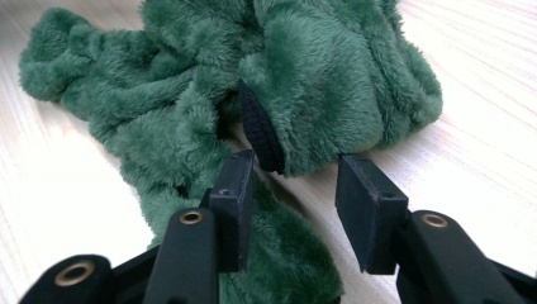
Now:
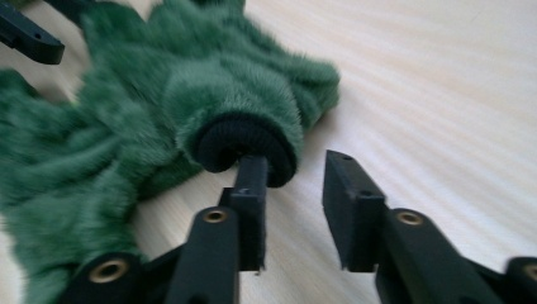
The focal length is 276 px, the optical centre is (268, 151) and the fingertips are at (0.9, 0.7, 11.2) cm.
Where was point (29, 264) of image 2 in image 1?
[140, 181]
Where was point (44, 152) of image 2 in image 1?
[129, 74]
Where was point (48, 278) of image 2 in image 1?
[162, 194]
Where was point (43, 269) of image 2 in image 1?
[153, 186]
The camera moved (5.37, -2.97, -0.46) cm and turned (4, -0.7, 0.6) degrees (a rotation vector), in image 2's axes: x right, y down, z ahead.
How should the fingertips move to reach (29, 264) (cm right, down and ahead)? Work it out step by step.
In image 1: (140, 181)
Lens distortion: small
Without the rotation = (140, 181) rotated by (-4, 0.7, -0.6) degrees = (143, 202)
Shift in x = 143 − 29 = 114 px
Pixels from centre = 143 − 268 = -125 px
Depth = (focal length × move right − pixels from centre × move ahead) ÷ shift = (276 × 5.37 − (-125) × (-0.46)) ÷ 114 = (1482.12 − 57.5) ÷ 114 = 1424.62 ÷ 114 = 12.5 cm
Right of the camera = (x − centre x) × depth ÷ focal length = (29 − 268) × 12.5 ÷ 276 = -10.8 cm
Down from the camera = (y − centre y) × depth ÷ focal length = (264 − 151) × 12.5 ÷ 276 = 5.1 cm
From the fingertips = (right, down, depth) − fingertips = (-10.8, 5.1, 12.5) − (0.9, 0.7, 11.2) = (-11.7, 4.4, 1.3) cm
Between the fingers? no
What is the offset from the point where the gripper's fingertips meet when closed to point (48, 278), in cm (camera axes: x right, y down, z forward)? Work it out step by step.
In image 1: (162, 194)
Lens distortion: small
Without the rotation = (162, 194) rotated by (-4, 0.7, -0.6) degrees = (165, 215)
Shift in x = 165 − 48 = 117 px
Pixels from centre = 165 − 268 = -103 px
Depth = (focal length × move right − pixels from centre × move ahead) ÷ shift = (276 × 5.37 − (-103) × (-0.46)) ÷ 117 = (1482.12 − 47.38) ÷ 117 = 1434.74 ÷ 117 = 12.3 cm
Right of the camera = (x − centre x) × depth ÷ focal length = (48 − 268) × 12.3 ÷ 276 = -9.8 cm
Down from the camera = (y − centre y) × depth ÷ focal length = (278 − 151) × 12.3 ÷ 276 = 5.7 cm
From the fingertips = (right, down, depth) − fingertips = (-9.8, 5.7, 12.3) − (0.9, 0.7, 11.2) = (-10.7, 5.0, 1.1) cm
Between the fingers? no
